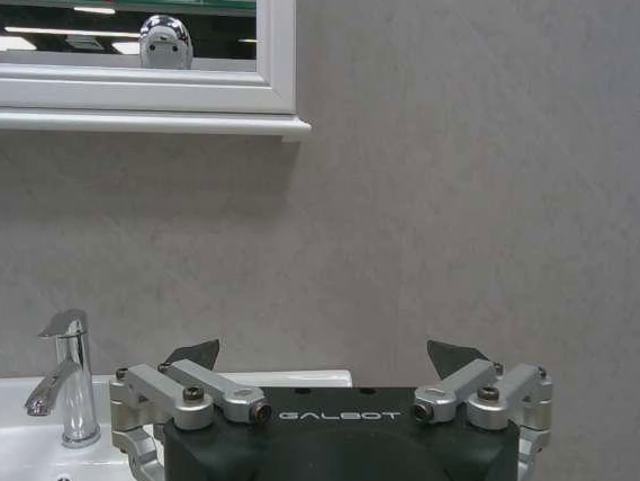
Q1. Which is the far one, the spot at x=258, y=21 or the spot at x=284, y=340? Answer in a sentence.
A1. Of the spot at x=258, y=21 and the spot at x=284, y=340, the one sitting further away is the spot at x=284, y=340.

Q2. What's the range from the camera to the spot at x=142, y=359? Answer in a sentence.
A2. In this image, the depth of the spot at x=142, y=359 is roughly 66.1 centimetres.

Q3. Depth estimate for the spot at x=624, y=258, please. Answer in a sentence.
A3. The spot at x=624, y=258 has a depth from the camera of 73.7 centimetres.

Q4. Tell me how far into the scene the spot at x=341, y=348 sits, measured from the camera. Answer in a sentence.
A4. The depth of the spot at x=341, y=348 is 69.7 centimetres.

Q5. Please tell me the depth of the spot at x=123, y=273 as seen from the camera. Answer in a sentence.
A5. The estimated depth of the spot at x=123, y=273 from the camera is 63.5 centimetres.

